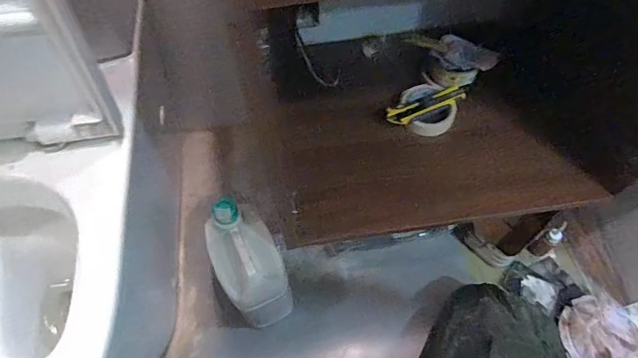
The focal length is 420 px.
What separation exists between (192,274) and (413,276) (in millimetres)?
468

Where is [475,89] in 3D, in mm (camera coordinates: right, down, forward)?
(288, -165, 778)

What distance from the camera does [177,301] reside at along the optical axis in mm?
853

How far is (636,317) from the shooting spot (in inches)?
32.01

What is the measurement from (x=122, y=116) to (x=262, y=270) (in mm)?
302

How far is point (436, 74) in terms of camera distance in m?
0.760

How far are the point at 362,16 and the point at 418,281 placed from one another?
1.811ft

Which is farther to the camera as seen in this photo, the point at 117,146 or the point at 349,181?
the point at 349,181

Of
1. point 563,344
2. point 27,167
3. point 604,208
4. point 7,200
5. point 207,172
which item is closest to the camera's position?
point 27,167

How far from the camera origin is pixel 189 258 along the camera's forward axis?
2.976 feet

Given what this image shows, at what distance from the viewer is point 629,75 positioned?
62.1cm

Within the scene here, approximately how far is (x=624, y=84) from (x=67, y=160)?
2.625 ft

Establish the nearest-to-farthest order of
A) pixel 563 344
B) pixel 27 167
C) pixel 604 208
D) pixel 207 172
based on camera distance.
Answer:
1. pixel 27 167
2. pixel 563 344
3. pixel 604 208
4. pixel 207 172

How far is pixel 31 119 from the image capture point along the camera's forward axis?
0.545 metres

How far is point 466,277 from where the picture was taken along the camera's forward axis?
892 millimetres

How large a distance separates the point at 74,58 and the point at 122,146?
0.141 metres

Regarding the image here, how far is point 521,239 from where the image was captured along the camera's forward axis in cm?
84.5

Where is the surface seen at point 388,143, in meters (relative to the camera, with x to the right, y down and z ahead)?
(0.143, -0.074, 0.874)

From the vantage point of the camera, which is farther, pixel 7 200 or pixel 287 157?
pixel 287 157

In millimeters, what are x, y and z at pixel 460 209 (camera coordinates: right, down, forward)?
(293, 63, 874)

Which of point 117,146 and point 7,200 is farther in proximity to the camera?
point 7,200

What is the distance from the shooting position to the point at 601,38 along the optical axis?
0.621m

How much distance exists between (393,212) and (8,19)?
0.716 meters
